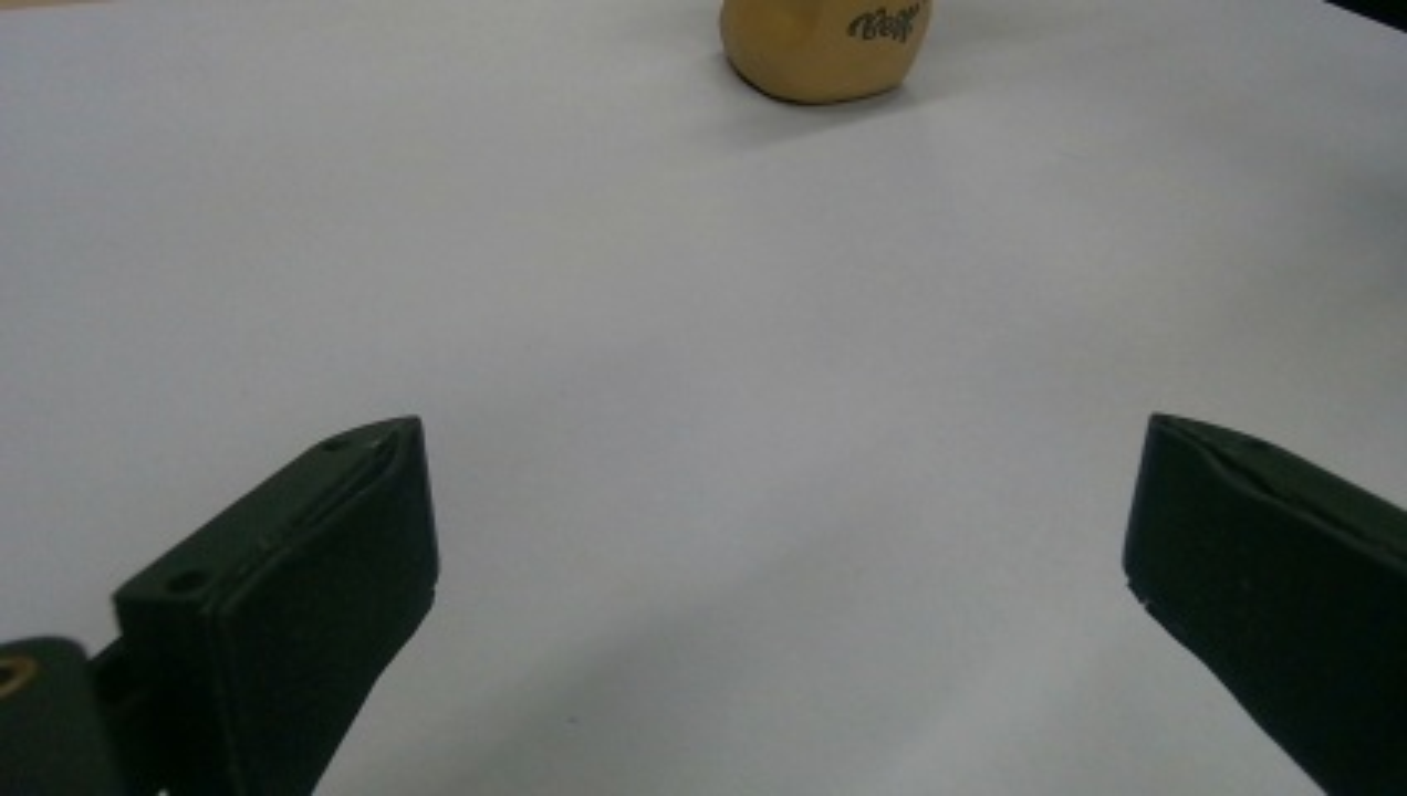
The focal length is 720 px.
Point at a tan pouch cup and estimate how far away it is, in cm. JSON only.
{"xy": [824, 51], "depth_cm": 27.2}
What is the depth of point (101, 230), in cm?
19.8
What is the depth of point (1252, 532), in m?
0.071
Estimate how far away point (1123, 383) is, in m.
0.205
